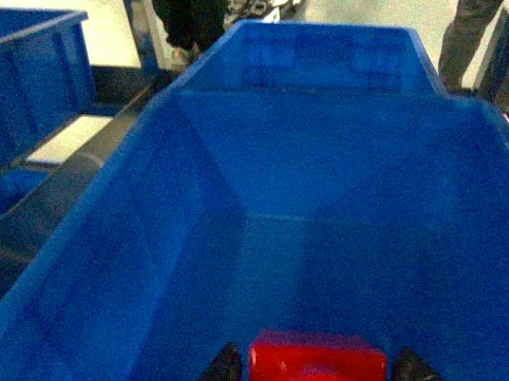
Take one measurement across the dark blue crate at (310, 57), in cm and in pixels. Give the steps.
Actual span ≈ 33.4 cm
Edges: (205, 55), (428, 60)
Span in the image = √((428 − 205)² + (60 − 55)²) = 223 px
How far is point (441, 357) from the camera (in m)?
0.390
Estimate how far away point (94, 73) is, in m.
0.916
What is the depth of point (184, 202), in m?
0.469
